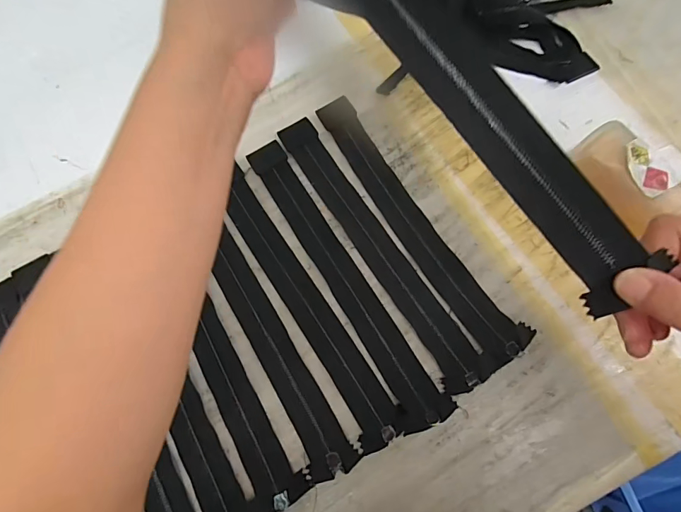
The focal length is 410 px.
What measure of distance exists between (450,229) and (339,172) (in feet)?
0.392

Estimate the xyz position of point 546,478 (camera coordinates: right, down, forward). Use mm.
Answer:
(145, 157, 290)

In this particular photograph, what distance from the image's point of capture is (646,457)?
0.292 m

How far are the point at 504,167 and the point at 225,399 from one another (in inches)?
10.58

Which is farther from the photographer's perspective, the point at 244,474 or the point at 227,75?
the point at 244,474

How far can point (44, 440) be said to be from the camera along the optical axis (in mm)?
158

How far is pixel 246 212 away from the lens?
0.392 meters

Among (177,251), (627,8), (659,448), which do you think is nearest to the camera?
(177,251)

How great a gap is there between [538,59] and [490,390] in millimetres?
340

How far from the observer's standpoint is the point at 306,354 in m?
0.339

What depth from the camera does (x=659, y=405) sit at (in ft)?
0.998

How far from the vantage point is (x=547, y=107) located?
1.352 ft

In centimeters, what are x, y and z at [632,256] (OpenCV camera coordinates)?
(14.5, 0.0, 20.4)

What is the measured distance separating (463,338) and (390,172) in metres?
0.168

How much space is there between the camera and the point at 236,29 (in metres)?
0.184

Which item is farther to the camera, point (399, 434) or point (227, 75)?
point (399, 434)

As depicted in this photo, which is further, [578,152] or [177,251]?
[578,152]

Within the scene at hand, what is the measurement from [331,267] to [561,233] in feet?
0.645

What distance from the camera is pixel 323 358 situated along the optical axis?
338 mm

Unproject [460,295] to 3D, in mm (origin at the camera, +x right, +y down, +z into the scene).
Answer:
(100, 33, 345)

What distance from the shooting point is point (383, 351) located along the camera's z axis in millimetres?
336

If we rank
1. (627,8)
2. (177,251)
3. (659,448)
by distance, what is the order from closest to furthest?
(177,251), (659,448), (627,8)

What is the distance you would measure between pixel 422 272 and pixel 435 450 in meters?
0.140
